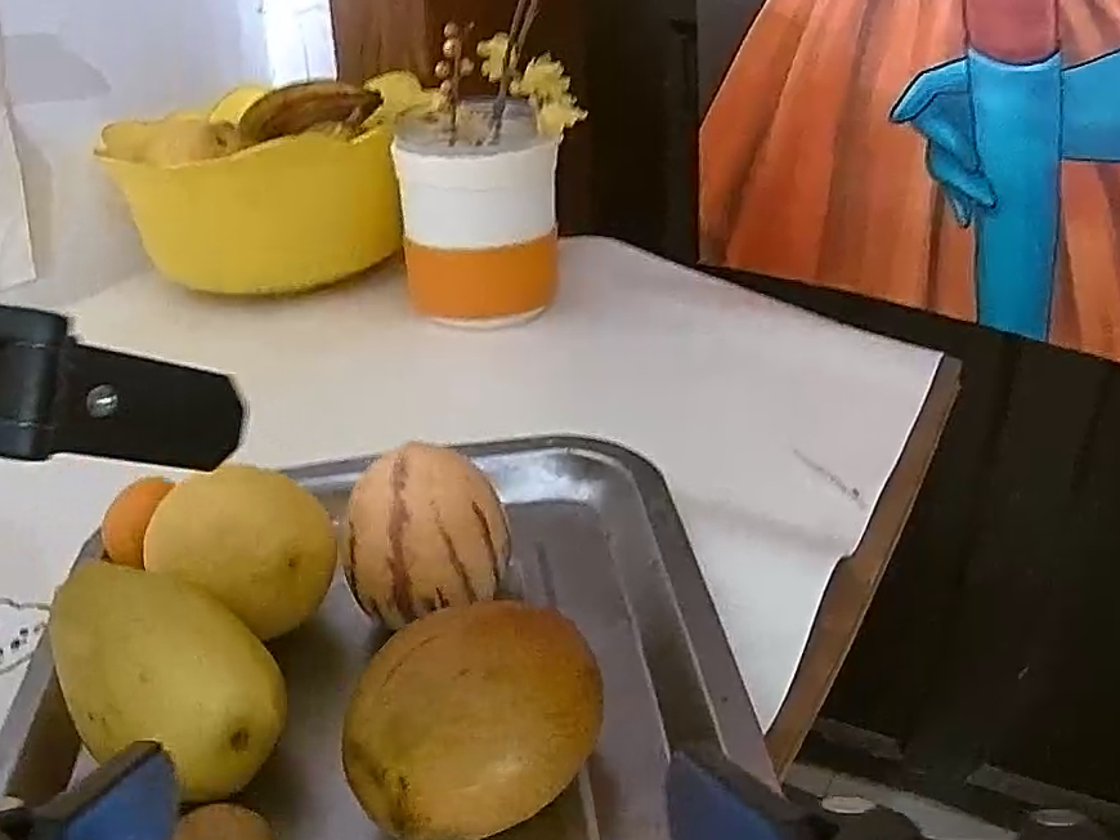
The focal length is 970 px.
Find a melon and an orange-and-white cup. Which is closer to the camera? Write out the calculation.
Melon: at (421, 536), depth ≈ 25.4 cm
Orange-and-white cup: at (478, 205), depth ≈ 44.4 cm
Comparison: 25.4 < 44.4
Closer: melon
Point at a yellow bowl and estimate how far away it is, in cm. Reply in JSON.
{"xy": [285, 217], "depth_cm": 48.5}
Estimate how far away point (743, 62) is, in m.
0.66
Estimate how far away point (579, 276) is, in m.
0.53
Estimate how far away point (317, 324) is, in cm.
50.5
